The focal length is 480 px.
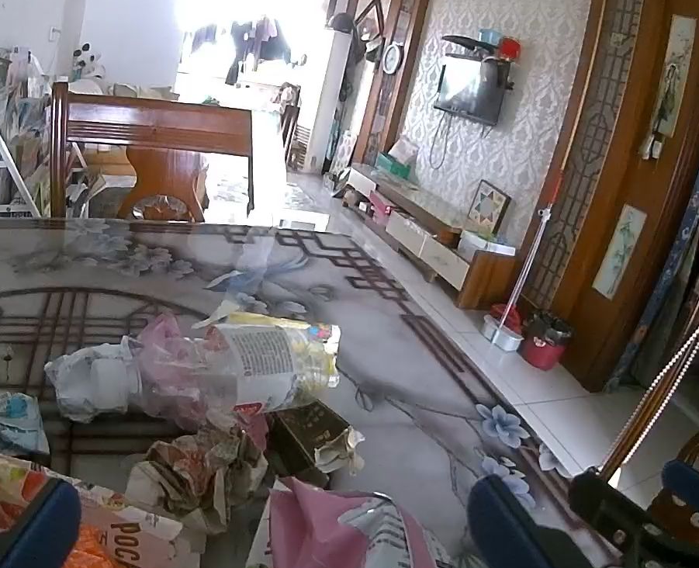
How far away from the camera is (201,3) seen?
427.9 cm

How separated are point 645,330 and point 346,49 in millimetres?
4233

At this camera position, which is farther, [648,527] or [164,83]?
[164,83]

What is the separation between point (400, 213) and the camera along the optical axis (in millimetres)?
3393

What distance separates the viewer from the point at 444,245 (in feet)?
9.61

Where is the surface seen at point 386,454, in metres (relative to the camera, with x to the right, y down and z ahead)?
(0.033, 0.136, 0.370)

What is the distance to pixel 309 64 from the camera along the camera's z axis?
16.475 feet

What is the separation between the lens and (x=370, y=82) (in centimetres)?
453.9

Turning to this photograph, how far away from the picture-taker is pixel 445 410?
45.0 centimetres

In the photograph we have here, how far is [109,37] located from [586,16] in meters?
3.21

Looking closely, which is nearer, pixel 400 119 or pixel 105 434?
pixel 105 434

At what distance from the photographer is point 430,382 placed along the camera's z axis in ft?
1.60

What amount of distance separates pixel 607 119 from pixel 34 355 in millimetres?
2691

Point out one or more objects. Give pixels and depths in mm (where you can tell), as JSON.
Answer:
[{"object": "white label", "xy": [257, 362], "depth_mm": 307}, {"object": "glass-topped patterned table", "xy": [140, 293]}]

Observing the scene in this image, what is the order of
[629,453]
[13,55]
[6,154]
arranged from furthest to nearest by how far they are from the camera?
[13,55] → [6,154] → [629,453]

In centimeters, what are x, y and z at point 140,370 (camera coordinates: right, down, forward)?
(-13.0, 5.2, 27.4)

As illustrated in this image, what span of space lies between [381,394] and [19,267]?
0.45m

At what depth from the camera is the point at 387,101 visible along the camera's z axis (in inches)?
166.16
